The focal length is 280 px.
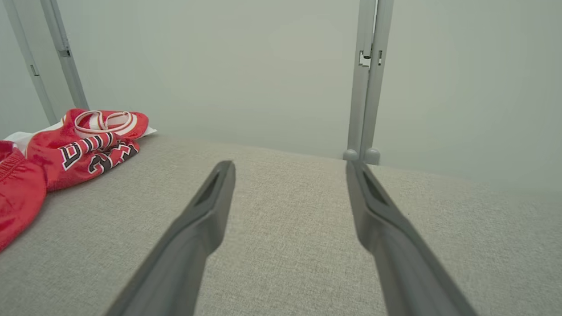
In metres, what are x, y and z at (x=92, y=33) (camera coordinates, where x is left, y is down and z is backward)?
(0.583, -0.387, -0.841)

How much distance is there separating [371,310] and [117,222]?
27.7 cm

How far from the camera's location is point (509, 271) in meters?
0.254

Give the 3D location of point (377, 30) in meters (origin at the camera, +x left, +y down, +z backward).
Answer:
(-0.216, -0.284, -0.611)

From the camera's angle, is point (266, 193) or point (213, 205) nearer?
point (213, 205)

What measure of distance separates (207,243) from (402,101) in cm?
67.9

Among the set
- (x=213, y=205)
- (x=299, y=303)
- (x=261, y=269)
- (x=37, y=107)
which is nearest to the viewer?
(x=213, y=205)

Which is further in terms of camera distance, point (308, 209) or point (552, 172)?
point (552, 172)

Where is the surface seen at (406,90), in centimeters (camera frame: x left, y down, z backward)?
(-29.4, -15.8, -65.1)

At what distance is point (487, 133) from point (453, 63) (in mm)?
184

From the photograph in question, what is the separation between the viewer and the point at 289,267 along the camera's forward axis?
26.0 centimetres

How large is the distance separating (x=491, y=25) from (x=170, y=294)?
720 millimetres

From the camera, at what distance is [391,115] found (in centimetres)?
68.9

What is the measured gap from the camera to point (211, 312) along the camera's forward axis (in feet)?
0.745

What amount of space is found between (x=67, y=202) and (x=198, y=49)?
53.8 centimetres

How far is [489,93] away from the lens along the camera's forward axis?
1.961ft

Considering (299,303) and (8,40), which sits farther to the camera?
(8,40)

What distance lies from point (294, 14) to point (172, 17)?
1.119 ft

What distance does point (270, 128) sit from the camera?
79.6 centimetres

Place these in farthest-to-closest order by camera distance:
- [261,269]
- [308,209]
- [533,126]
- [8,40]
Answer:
[8,40] → [533,126] → [308,209] → [261,269]

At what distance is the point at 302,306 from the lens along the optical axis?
229 millimetres

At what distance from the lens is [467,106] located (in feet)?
2.049

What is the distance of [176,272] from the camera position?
67 millimetres
